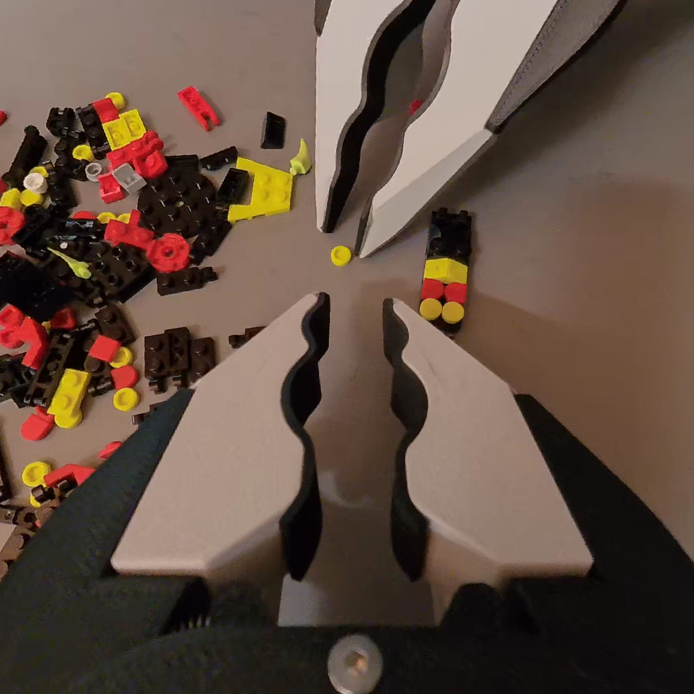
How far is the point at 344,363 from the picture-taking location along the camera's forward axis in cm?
17.1

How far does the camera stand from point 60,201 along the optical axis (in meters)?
0.191

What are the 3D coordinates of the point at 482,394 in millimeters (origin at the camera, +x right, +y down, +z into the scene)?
(28, 10, 94)

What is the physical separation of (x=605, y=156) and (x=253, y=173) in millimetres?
153

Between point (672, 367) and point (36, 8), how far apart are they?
32.9cm

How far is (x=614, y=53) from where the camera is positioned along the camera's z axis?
221mm

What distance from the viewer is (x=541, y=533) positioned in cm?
6.7

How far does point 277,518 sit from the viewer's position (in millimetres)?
70

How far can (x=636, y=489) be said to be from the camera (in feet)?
0.504

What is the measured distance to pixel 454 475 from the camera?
0.076m

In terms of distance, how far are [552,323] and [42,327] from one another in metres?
0.186

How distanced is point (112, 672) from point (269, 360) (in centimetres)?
6.3

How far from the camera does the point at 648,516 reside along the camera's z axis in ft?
0.225

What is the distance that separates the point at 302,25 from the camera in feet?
0.750

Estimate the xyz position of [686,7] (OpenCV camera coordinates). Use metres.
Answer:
(0.174, -0.173, 0.230)

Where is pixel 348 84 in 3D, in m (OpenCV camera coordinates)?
(0.001, -0.086, 0.153)
